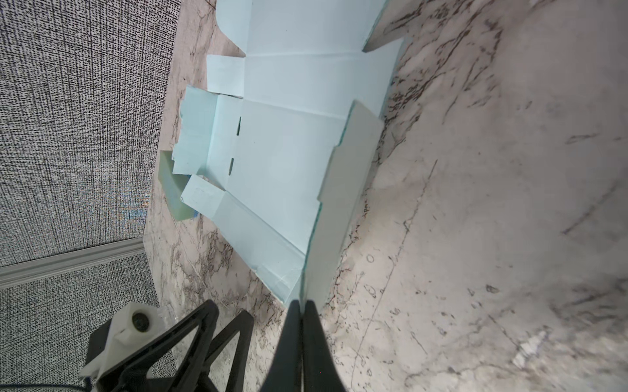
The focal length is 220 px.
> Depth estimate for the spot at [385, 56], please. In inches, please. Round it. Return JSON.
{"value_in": 5}
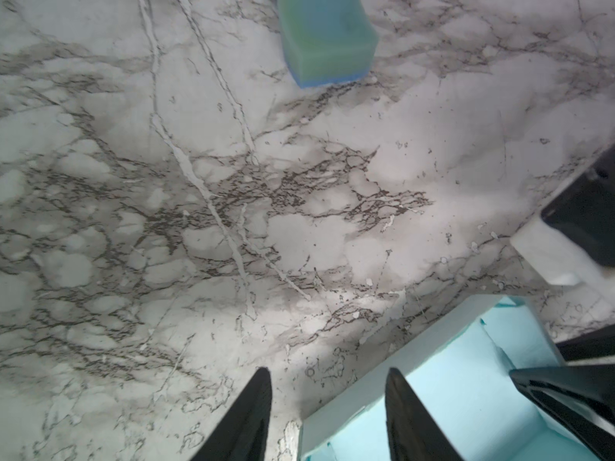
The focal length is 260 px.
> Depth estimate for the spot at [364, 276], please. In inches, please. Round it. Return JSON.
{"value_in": 7}
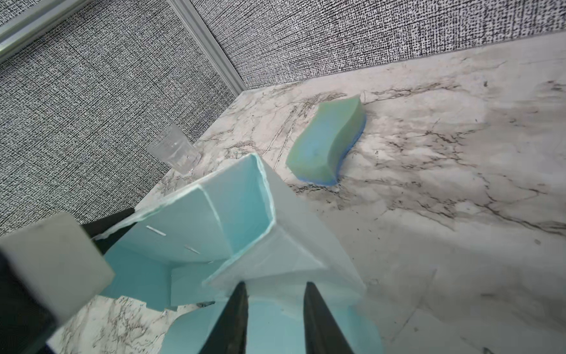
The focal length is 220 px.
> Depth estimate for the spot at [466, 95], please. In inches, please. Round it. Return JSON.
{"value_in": 9}
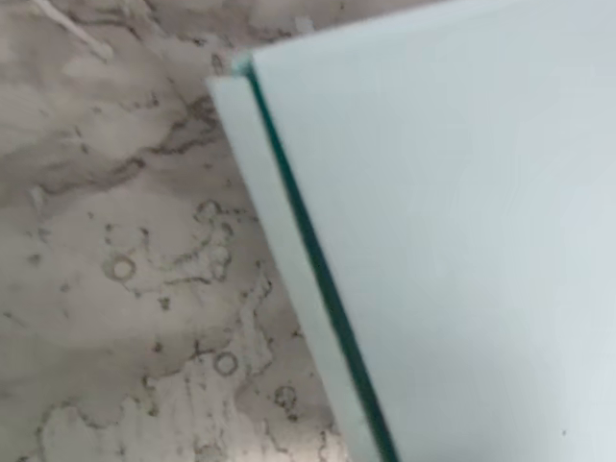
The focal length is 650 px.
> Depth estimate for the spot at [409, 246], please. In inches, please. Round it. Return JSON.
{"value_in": 5}
